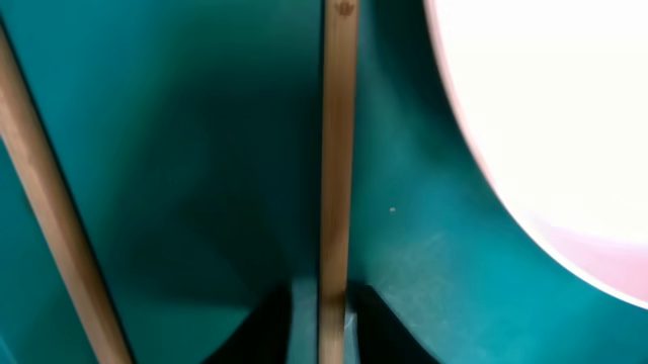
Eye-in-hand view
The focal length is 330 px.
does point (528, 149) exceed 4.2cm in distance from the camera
Yep

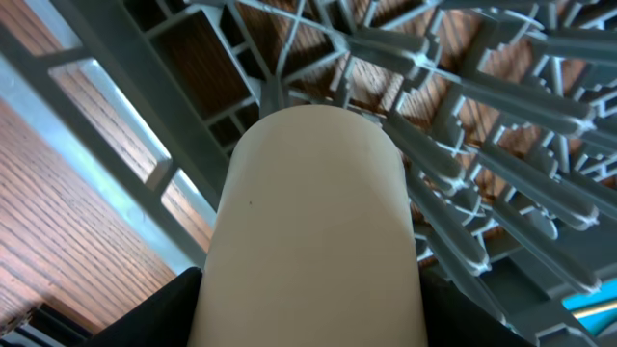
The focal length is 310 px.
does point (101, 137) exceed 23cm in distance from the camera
Nope

